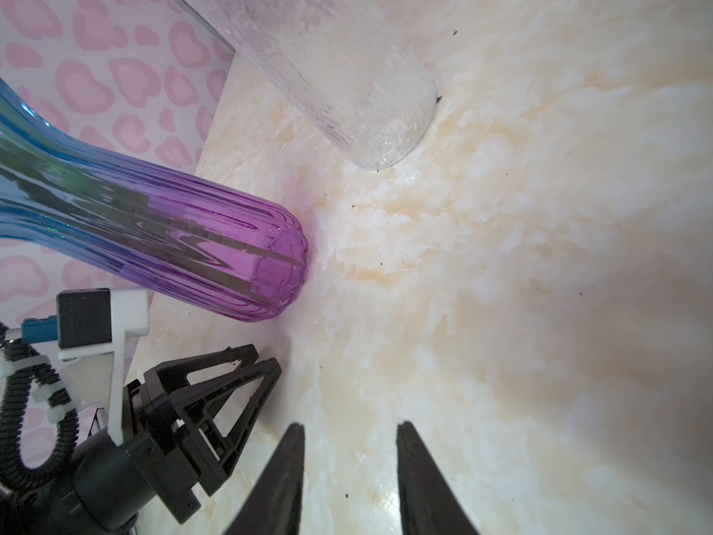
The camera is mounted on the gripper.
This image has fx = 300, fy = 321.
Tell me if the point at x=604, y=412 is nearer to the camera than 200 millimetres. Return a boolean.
true
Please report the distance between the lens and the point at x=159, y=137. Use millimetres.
About 550 millimetres.
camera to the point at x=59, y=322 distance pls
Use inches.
6.7 inches.
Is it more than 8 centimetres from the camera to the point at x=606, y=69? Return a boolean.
true
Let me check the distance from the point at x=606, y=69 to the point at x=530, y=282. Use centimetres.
11.3 centimetres or so.
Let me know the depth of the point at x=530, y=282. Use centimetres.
Approximately 16.0 centimetres.
